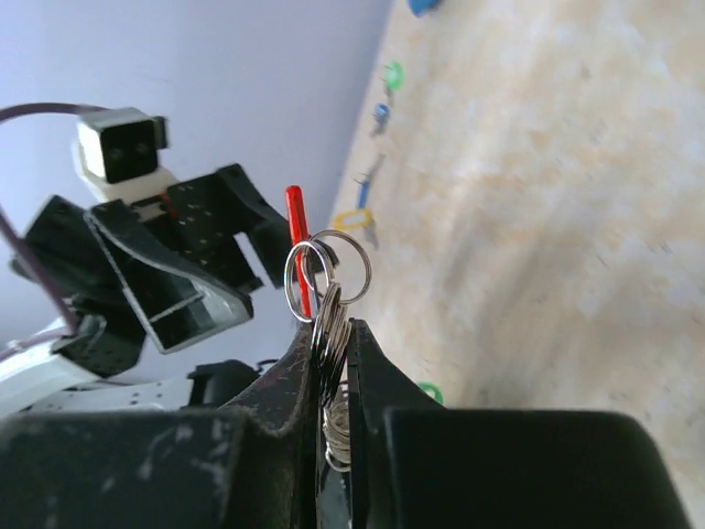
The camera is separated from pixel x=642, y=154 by 6.7 in.
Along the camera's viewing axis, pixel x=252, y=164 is 28.1 in out.
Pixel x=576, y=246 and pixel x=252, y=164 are 23.8 in apart.
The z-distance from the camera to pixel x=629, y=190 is 6.9 in.
